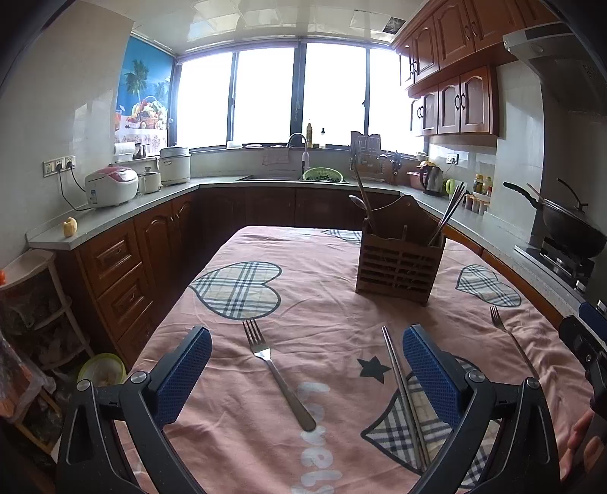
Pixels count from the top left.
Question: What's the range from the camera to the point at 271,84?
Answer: 180.1cm.

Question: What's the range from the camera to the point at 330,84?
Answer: 172.9cm.

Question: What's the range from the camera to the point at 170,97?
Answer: 146.7cm.

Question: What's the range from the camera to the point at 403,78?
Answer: 157.8cm.

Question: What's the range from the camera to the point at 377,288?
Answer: 40.8cm.

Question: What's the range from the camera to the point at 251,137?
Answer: 201.8cm.

